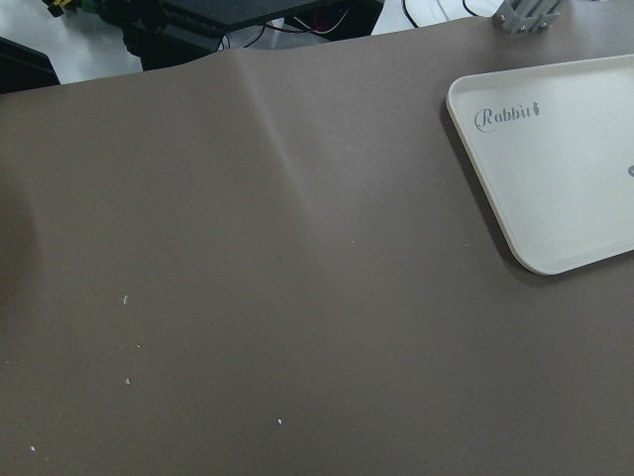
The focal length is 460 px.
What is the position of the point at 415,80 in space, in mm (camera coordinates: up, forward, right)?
(168, 485, 103)

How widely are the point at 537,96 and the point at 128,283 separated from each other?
46.2 centimetres

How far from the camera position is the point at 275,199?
40.5 cm

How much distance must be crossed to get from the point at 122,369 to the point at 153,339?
2.9 cm

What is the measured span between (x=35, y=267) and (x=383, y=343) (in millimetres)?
277

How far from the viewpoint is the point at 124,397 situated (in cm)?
32.9

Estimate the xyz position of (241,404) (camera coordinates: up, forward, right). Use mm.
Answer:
(-122, 343, -57)

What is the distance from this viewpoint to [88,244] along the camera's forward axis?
0.360 m

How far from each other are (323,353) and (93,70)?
1.379ft

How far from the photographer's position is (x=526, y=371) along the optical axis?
1.307 ft

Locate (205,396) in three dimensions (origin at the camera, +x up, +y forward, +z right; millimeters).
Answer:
(-115, 340, -83)

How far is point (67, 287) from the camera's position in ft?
1.136

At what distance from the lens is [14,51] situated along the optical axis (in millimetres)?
371

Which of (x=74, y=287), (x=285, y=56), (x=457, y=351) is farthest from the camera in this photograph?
(x=285, y=56)

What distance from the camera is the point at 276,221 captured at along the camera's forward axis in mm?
398

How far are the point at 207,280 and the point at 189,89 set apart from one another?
18.2 cm

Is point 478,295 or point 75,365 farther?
point 478,295

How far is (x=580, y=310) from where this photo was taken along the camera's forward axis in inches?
16.93

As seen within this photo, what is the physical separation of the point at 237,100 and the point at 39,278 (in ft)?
0.738

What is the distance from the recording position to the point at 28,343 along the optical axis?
32.8 centimetres

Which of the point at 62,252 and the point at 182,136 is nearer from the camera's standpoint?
the point at 62,252

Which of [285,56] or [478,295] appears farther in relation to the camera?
[285,56]

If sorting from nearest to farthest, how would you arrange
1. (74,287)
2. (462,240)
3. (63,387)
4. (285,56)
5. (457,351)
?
(63,387), (74,287), (457,351), (462,240), (285,56)
